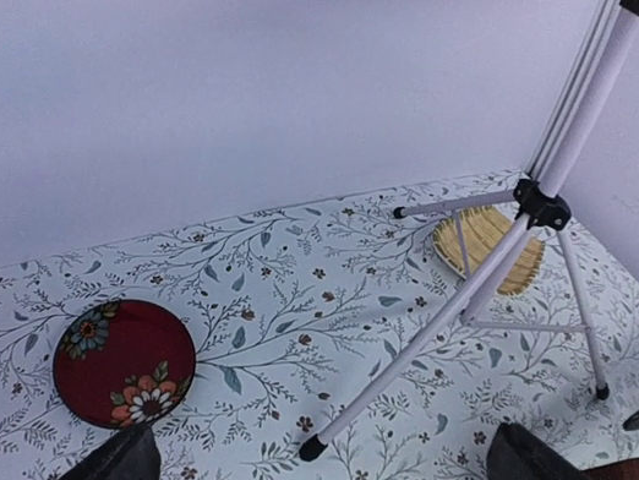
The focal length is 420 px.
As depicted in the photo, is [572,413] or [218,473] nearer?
[218,473]

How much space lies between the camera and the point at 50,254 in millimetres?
491

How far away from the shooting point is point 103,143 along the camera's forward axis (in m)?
0.434

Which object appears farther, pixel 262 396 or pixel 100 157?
pixel 100 157

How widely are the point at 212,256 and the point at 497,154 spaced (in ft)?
2.038

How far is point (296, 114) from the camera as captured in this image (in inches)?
21.13

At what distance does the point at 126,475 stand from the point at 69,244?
1.694ft

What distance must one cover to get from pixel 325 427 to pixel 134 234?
36.5 cm

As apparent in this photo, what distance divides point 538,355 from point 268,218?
0.437 metres

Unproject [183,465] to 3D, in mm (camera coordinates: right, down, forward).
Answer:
(-130, 215, 344)

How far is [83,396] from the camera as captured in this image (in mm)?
360

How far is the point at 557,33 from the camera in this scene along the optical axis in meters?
0.640

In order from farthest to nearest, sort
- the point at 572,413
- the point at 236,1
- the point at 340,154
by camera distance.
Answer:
1. the point at 340,154
2. the point at 572,413
3. the point at 236,1

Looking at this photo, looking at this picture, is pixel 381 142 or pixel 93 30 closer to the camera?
pixel 93 30

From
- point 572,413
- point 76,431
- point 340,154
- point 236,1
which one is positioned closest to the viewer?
point 76,431

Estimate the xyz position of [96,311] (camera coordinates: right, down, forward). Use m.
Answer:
(-0.257, 0.082, 0.429)

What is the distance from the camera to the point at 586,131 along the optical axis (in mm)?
291

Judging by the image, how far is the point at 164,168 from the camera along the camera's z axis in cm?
49.8

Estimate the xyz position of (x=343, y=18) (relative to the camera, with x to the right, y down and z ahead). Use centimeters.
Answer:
(2.9, -27.1, 46.4)

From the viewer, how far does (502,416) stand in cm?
43.2

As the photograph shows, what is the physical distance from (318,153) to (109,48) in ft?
1.079

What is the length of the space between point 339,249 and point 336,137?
0.162 metres

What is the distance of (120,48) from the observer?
14.61 inches
